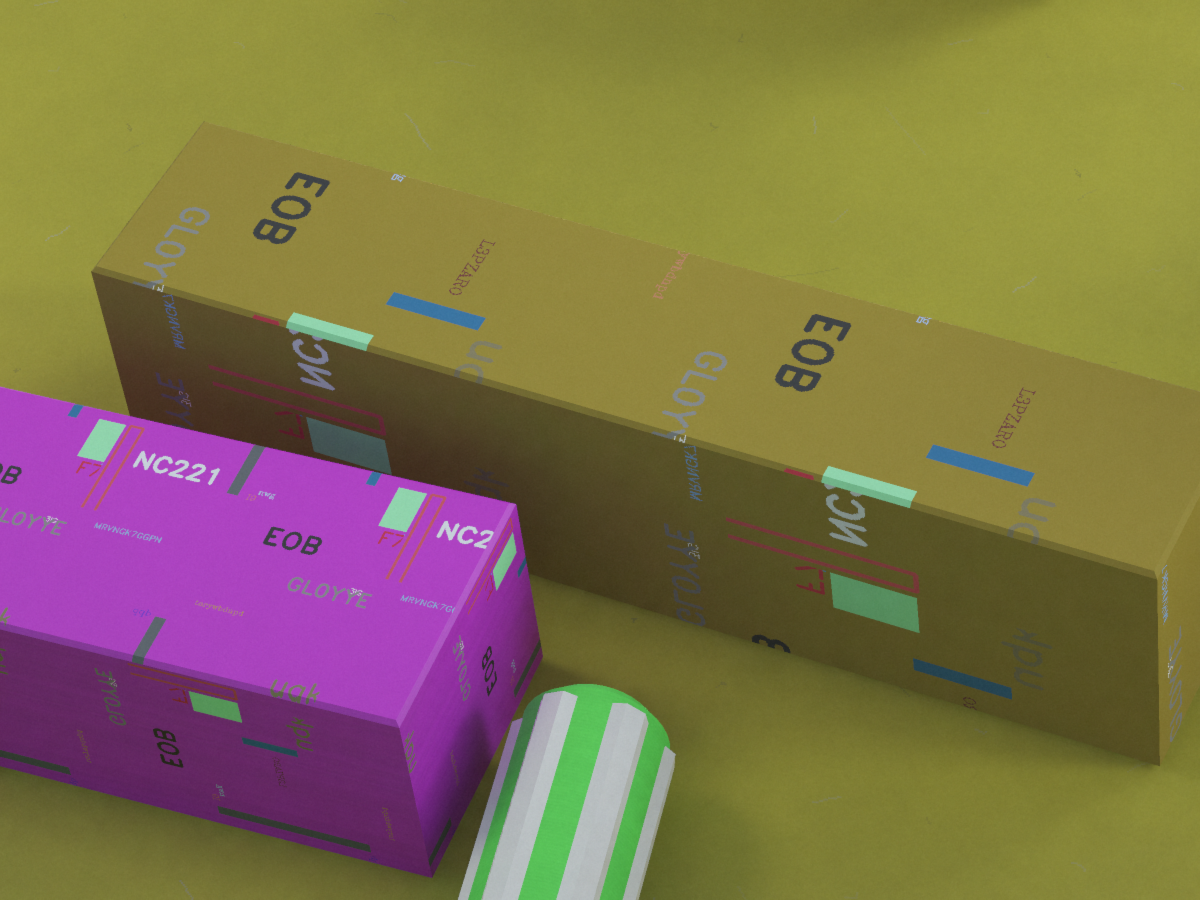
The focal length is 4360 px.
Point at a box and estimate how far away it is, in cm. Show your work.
Pixel: (689, 430)
Endpoints: (609, 597), (712, 259)
Size in the image = sqrt((712 - 609)^2 + (597 - 259)^2) = 353 px
Physical size: about 6.0 cm
Distance from the camera = focal length * physical size / size in the image = 4360 * 6.0 / 353 = 74.1 cm
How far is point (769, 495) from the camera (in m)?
0.69
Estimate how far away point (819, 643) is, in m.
0.71
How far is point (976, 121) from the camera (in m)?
0.80
